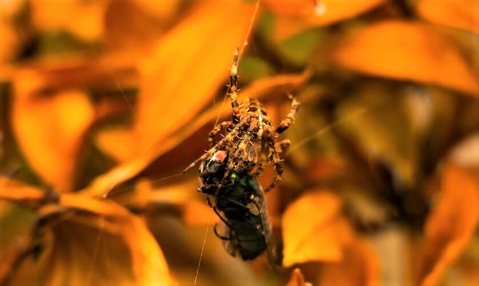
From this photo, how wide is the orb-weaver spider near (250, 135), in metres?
0.010 metres wide.
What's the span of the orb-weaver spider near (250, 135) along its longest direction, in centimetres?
1.7 centimetres.
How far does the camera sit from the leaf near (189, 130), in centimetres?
Maybe 9.8 centimetres.
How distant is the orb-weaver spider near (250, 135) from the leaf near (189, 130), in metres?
They're about 0.016 metres apart.
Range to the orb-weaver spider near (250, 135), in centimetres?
Depth: 8.4 centimetres.
